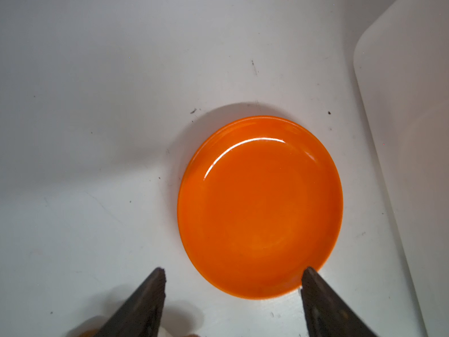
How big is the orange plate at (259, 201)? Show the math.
True span ≈ 15.1 cm
Opposite edges: (260, 116), (260, 298)
Apparent span = 298 - 116 = 182 px
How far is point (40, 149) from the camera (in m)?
0.158
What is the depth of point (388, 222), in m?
0.209
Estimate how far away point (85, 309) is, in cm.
16.4
